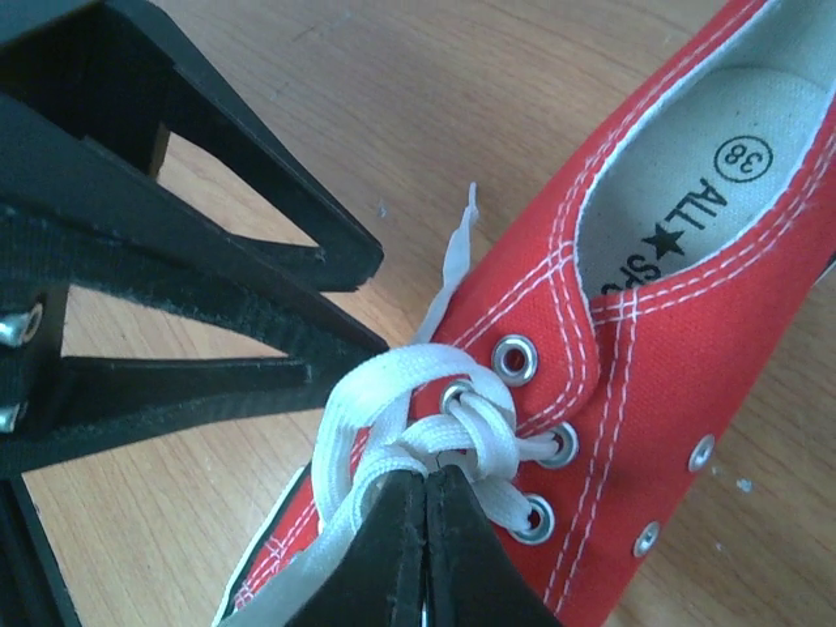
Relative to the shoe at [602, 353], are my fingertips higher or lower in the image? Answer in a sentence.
The fingertips are lower in the image.
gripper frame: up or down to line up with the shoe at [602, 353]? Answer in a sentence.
In the gripper's own frame, the vertical direction toward the shoe at [602, 353] is up.
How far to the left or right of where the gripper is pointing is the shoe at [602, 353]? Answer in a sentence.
Taken left-right from the claw, the shoe is located 1.3 in to the right.
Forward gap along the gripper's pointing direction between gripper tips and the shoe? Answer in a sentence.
Along the tool axis, the shoe sits beyond the tool tip by 0.5 in.
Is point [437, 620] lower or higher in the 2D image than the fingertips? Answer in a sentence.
Point [437, 620] is lower in the 2D image.
